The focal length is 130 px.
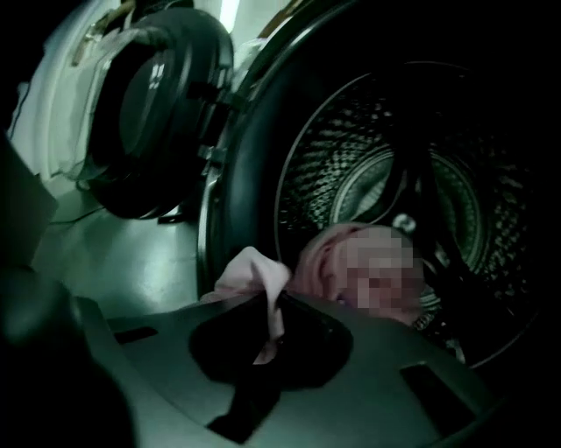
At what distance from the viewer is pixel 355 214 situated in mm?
415

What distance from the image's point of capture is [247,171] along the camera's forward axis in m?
0.15

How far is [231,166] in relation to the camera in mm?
151

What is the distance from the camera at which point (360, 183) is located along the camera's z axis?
399 millimetres

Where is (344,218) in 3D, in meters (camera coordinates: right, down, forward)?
(0.242, -0.026, 0.452)

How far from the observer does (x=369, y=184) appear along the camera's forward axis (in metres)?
0.38

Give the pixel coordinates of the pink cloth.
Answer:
[257,271]

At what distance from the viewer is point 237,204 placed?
0.16 meters

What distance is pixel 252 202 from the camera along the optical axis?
165mm

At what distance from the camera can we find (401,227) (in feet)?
1.07
